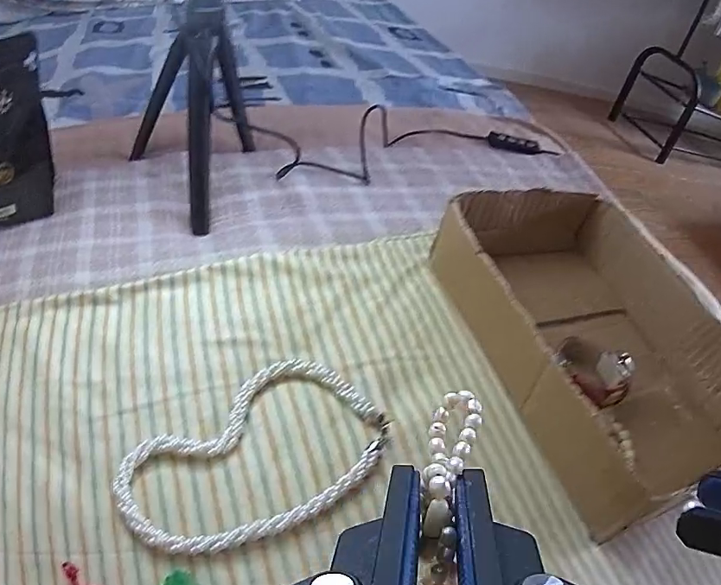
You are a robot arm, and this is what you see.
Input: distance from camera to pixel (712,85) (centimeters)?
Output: It's about 163.6 cm away.
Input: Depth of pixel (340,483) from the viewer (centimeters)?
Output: Pixel (340,483) sits about 26.2 cm away.
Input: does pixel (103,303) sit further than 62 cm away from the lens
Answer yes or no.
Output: No.
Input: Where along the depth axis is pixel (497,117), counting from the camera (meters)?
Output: I'd estimate 0.702 m.
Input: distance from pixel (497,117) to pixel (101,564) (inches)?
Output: Around 27.2 in.
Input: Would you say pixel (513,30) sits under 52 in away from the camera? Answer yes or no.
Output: No.
